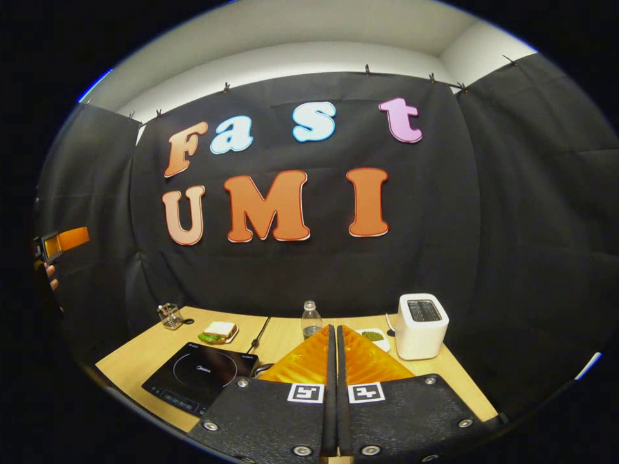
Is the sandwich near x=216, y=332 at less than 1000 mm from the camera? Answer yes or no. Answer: Yes.
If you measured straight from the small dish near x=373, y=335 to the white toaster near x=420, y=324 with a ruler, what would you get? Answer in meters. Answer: Just about 0.215 m.
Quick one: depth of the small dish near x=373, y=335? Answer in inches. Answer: Depth: 22.5 in.
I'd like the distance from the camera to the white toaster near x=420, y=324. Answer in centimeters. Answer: Roughly 41.0 cm from the viewpoint.
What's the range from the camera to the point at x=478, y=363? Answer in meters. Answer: The point at x=478, y=363 sits about 0.557 m away.
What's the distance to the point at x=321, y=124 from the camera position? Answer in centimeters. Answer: It's about 74.2 cm away.
